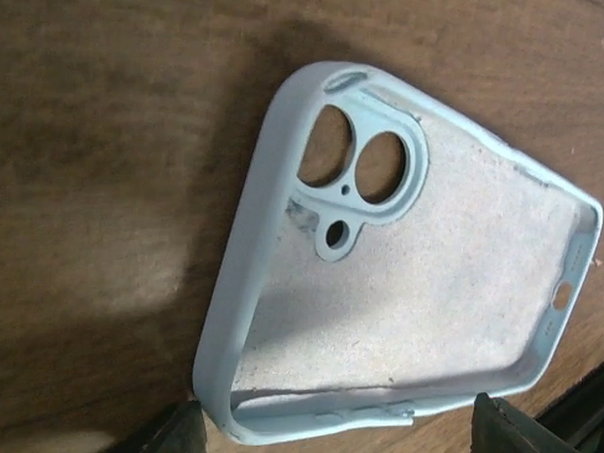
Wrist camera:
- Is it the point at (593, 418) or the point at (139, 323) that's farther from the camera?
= point at (593, 418)
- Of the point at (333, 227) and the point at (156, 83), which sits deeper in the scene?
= point at (333, 227)
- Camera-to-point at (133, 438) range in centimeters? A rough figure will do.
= 8
